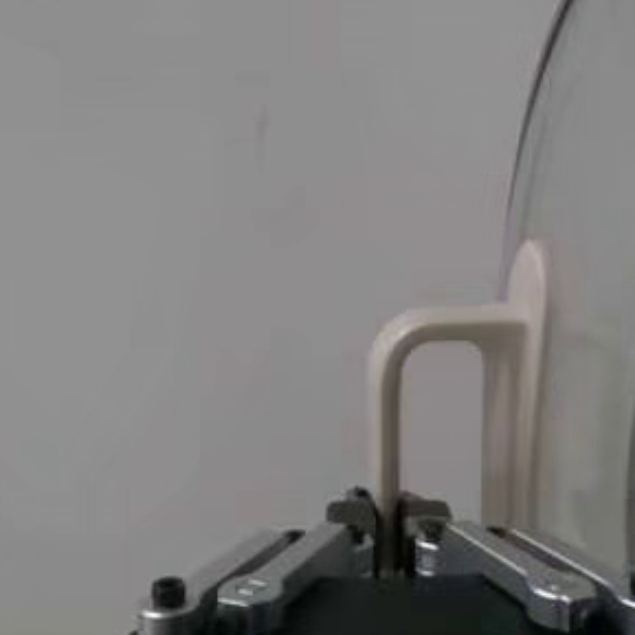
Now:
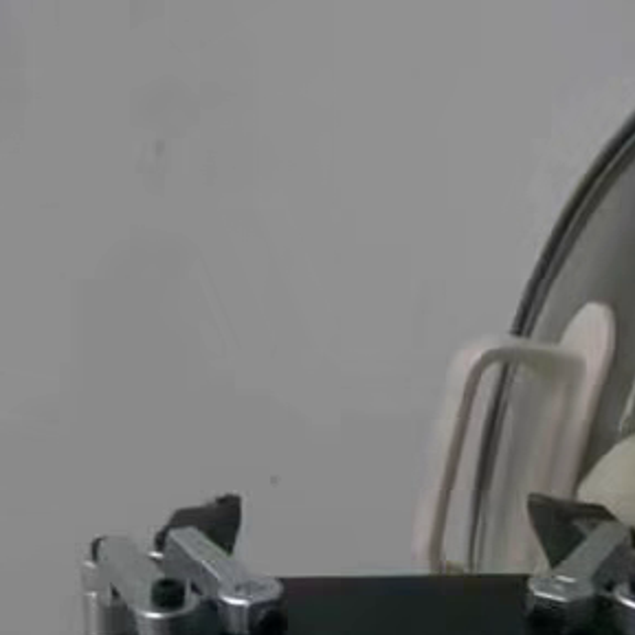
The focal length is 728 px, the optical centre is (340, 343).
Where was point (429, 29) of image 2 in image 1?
out of view
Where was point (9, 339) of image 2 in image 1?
[135, 318]
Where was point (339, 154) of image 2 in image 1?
[453, 110]
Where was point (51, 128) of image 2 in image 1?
[162, 105]
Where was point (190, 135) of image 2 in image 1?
[299, 101]
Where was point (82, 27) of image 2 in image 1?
out of view
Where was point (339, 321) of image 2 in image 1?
[460, 285]
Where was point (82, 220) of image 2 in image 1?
[197, 196]
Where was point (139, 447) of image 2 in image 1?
[266, 420]
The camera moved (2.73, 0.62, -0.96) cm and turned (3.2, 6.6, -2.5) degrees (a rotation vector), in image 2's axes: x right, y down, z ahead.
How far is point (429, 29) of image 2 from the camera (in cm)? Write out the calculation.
Same point in image 1: out of view, so can't triangulate
Estimated depth ~ 54.9 cm
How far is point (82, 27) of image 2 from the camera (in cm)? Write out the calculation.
Same point in image 1: out of view, so can't triangulate
Estimated depth ~ 51.9 cm
